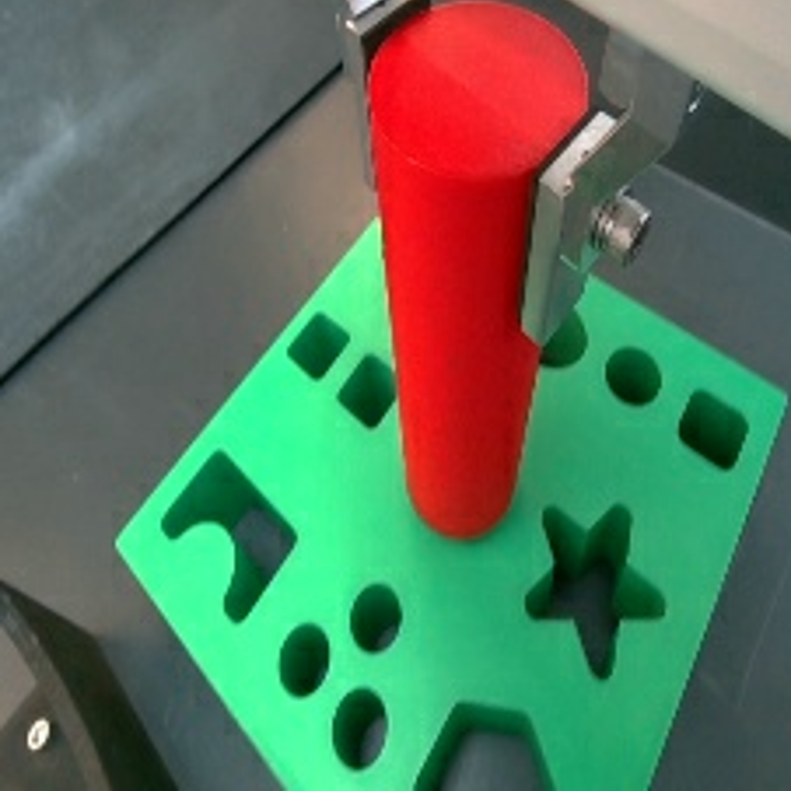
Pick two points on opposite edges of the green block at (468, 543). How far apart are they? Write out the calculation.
Actual size ≈ 24.1 cm
Edges: (195, 444), (705, 629)
Size in the image = √((705 - 195)² + (629 - 444)²) = 543 px
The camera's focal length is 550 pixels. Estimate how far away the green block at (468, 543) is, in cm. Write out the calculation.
Distance = focal length × actual size / size in the image = 550 × 24.1 / 543 = 24.4 cm
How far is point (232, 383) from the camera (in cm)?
35.1
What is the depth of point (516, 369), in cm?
16.0
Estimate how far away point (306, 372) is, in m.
0.314
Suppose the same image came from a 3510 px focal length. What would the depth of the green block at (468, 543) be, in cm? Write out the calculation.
Distance = focal length × actual size / size in the image = 3510 × 24.1 / 543 = 155.8 cm
